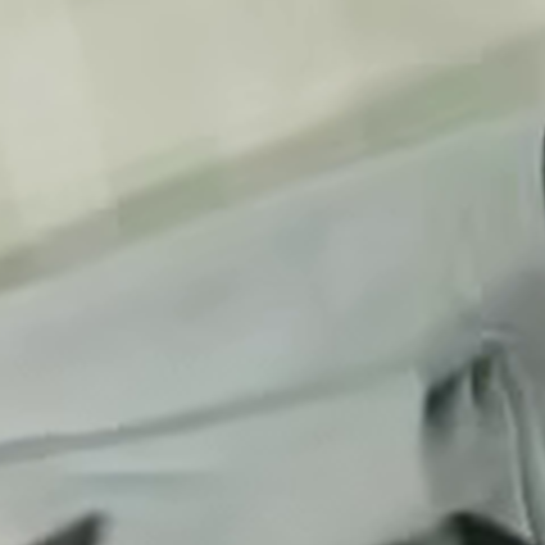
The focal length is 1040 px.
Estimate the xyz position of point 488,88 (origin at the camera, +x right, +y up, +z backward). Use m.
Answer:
(0.041, 0.035, -0.199)

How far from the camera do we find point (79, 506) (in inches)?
11.68

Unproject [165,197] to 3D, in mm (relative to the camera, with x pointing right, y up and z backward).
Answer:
(-26, 18, -253)

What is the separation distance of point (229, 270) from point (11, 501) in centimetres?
12.6

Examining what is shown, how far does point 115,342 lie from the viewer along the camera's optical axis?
26.7cm

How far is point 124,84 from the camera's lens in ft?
0.849

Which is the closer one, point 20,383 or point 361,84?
point 361,84

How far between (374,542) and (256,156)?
0.298ft

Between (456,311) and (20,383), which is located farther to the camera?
(20,383)

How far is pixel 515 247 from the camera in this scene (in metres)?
0.193

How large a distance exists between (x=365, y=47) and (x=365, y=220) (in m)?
0.035

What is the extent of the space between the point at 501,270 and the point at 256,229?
2.40 inches

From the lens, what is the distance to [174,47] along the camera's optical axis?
247 millimetres

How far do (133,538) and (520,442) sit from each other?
0.121 m

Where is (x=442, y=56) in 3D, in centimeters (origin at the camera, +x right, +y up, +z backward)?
(3.3, 4.1, -20.4)

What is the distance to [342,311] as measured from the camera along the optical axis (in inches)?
8.70

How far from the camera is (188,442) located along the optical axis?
0.259 metres

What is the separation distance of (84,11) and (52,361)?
0.307ft

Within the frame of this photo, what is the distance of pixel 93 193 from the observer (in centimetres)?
26.8

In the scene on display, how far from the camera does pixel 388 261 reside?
212 mm
